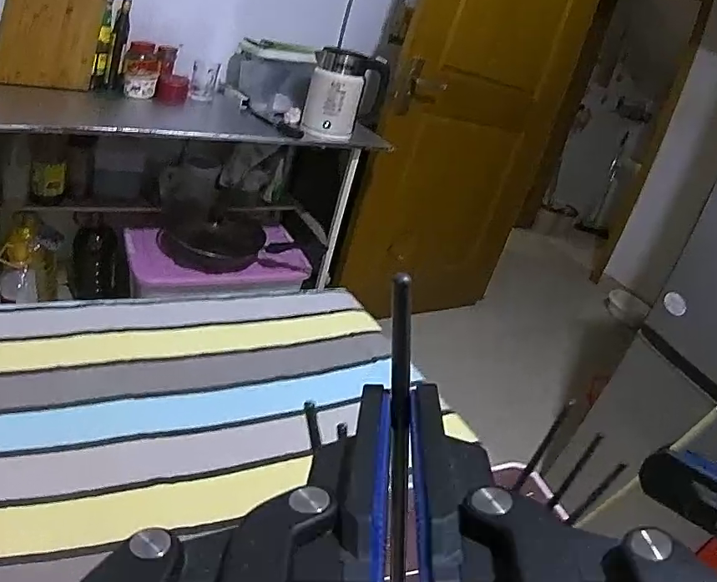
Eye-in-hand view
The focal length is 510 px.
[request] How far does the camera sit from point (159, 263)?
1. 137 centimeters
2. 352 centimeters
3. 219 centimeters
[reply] 1
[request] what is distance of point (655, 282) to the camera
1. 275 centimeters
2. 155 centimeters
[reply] 1
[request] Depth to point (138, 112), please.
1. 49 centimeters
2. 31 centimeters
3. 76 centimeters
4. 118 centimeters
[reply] 4
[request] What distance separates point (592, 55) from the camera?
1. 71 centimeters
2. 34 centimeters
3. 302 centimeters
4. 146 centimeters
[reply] 3
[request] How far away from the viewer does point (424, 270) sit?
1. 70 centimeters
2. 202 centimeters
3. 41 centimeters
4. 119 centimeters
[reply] 2
